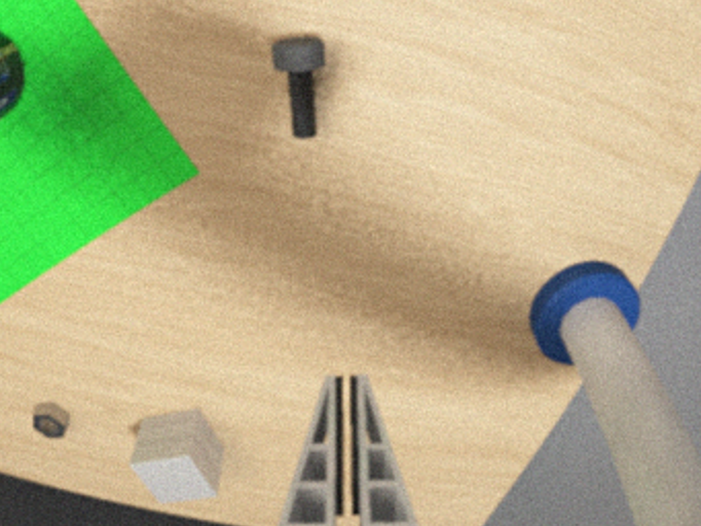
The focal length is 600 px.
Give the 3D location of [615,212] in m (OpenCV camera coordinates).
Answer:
(0.194, -0.037, 0.408)

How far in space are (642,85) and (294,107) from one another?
23.0 centimetres

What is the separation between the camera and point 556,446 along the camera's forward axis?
1864 mm

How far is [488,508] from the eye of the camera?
0.594 m

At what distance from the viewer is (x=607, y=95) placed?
361mm

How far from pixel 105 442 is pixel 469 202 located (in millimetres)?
400

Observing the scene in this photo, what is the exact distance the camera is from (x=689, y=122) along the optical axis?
1.214 ft

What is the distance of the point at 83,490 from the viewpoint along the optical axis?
56.5 centimetres

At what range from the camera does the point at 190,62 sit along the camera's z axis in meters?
0.343

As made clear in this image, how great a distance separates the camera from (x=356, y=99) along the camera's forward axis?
1.182 ft

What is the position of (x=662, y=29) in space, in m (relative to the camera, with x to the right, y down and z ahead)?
(0.206, -0.153, 0.336)

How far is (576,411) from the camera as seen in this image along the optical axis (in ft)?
5.826
